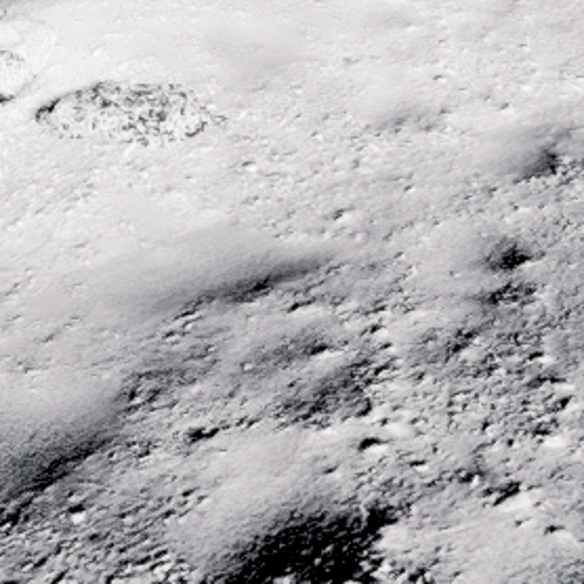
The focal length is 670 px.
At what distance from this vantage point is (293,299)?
12.2 ft

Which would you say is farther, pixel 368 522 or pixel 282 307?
pixel 282 307

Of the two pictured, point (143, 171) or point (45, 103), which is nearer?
point (143, 171)

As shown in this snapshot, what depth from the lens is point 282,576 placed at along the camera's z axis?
2.14 meters

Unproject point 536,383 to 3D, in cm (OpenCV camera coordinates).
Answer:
(101, 42, 302)

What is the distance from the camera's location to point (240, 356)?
10.8 feet

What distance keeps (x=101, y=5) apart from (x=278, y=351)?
4.66m

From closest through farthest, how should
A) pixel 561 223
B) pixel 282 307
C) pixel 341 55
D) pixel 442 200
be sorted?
1. pixel 282 307
2. pixel 561 223
3. pixel 442 200
4. pixel 341 55

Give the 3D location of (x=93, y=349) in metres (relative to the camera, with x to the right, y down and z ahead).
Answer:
(-1.04, 0.31, 3.40)

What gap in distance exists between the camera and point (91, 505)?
244 centimetres

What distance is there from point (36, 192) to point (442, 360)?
304cm

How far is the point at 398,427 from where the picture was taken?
2.79 metres

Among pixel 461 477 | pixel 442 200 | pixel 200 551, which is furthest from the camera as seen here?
pixel 442 200

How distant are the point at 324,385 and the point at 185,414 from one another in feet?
2.10

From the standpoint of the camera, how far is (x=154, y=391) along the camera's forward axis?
306cm

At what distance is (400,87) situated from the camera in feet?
19.6

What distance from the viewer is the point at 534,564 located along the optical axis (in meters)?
2.19

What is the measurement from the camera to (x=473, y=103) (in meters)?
5.93

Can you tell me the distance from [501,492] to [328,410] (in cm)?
76

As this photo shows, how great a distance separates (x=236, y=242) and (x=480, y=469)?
7.55 ft

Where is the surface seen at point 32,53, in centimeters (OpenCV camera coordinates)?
(-205, -181, 541)

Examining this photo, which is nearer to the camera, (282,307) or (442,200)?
(282,307)

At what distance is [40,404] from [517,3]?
20.1 feet
